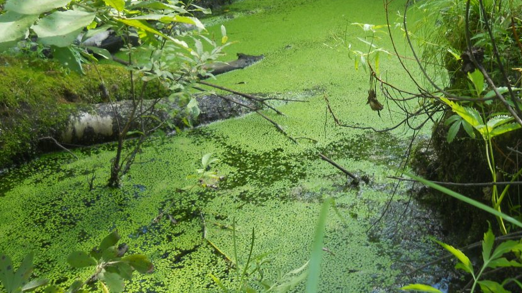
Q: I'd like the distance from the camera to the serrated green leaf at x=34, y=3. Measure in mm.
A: Looks like 944 millimeters.
